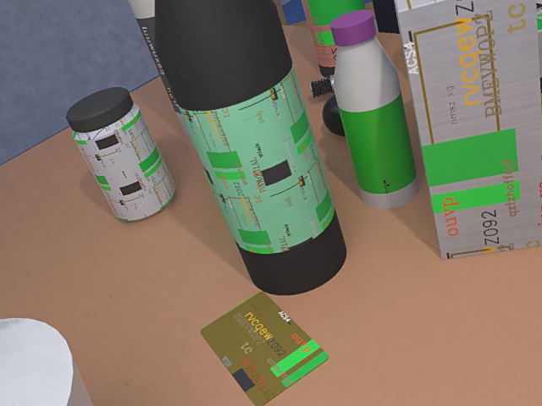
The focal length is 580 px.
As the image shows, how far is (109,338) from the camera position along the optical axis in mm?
432

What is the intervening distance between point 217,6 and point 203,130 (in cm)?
7.3

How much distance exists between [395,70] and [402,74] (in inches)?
9.69

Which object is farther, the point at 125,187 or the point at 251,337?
the point at 125,187

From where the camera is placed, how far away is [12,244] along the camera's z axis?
59.9cm

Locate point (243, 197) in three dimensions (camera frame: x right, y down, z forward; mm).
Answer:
(-17, -3, 369)

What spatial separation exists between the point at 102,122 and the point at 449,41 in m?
0.304

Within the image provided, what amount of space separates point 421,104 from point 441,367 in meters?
0.148

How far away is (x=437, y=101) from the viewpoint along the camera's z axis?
1.090 feet

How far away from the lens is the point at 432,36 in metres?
0.311

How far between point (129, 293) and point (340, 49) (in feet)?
0.822

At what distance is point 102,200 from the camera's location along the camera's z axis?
61.7 cm

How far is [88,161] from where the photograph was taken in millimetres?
525

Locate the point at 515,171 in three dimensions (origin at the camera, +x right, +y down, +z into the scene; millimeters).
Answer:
(145, -19, 353)

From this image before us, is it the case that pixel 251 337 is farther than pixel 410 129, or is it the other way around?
pixel 410 129

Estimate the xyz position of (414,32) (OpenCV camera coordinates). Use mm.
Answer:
(75, -90, 311)

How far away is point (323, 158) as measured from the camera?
55.4cm

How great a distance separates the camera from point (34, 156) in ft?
2.579

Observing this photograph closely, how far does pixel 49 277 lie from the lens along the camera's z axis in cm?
52.6

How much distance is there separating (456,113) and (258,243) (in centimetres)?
14.8
